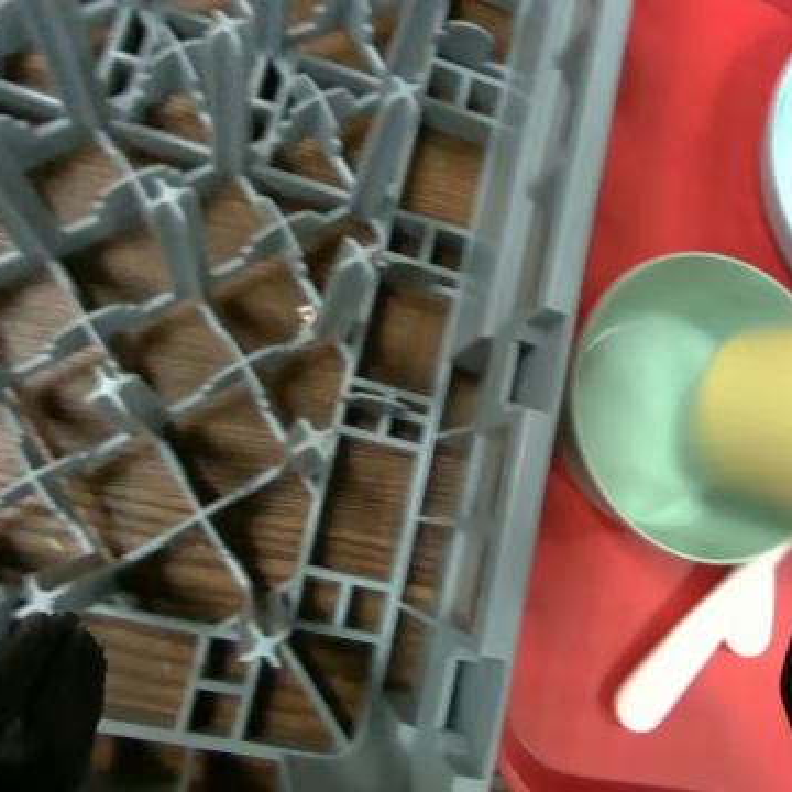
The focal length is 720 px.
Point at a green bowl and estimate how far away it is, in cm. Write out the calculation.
Pixel: (694, 298)
Edges: (686, 253), (693, 559)
Size in the image = √((693 - 686)² + (559 - 253)²) = 306 px
Real size ≈ 11.9 cm
Depth = focal length × real size / size in the image = 720 × 11.9 / 306 = 28.0 cm
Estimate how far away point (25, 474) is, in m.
0.247
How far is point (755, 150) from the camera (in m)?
0.352
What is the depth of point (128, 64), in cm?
26.4
